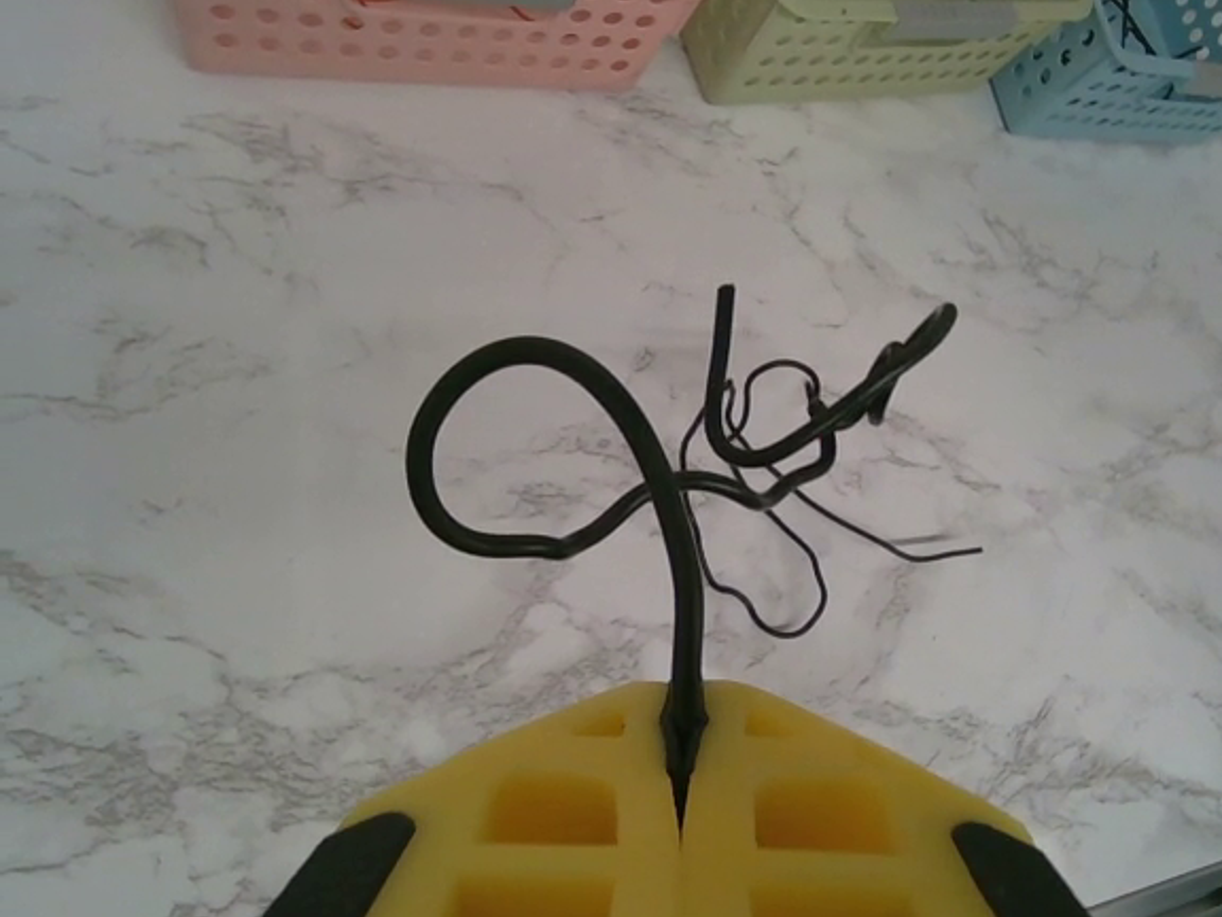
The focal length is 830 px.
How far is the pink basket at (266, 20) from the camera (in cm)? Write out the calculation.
Physical size ≈ 19.5 cm
Edge pixels: (181, 27), (682, 27)
Size in the image = 682 - 181 = 501 px
Distance from the camera = focal length × physical size / size in the image = 830 × 19.5 / 501 = 32.3 cm
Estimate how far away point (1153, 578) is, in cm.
46.4
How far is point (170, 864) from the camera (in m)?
0.262
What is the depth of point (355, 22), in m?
0.314
